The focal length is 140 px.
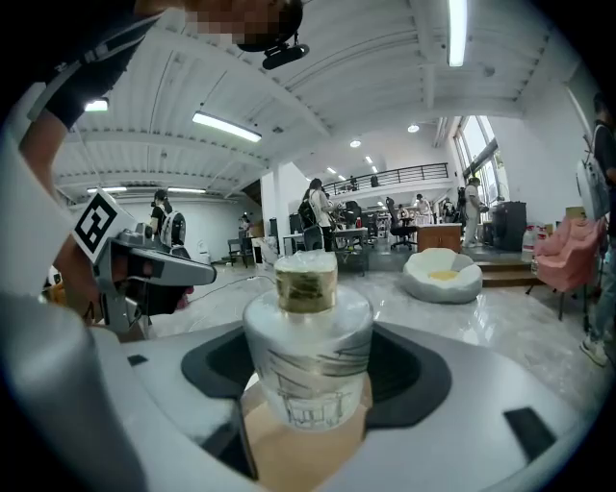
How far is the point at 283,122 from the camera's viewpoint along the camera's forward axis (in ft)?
7.192

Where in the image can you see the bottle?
[308, 351]

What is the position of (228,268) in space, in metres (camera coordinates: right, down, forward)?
(-2.452, 0.593, 4.020)

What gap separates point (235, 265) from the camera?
4372mm

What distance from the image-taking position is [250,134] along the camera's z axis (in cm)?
198.0

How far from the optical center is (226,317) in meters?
1.322

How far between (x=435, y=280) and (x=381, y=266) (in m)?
1.259

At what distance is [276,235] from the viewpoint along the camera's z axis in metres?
4.010

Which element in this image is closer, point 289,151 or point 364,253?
point 364,253

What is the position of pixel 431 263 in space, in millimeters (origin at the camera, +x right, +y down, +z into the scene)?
(1538, 188, 1527)

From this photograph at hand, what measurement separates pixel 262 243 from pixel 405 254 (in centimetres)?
315.1

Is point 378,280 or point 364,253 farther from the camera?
point 364,253

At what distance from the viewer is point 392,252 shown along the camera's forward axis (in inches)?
102.37

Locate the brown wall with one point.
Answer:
(289, 454)

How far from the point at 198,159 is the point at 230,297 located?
3471 mm

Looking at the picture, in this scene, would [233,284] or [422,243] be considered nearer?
[422,243]

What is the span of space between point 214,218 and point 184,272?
20.851 feet

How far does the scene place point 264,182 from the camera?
4001 mm

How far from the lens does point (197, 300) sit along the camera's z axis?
5.745 ft
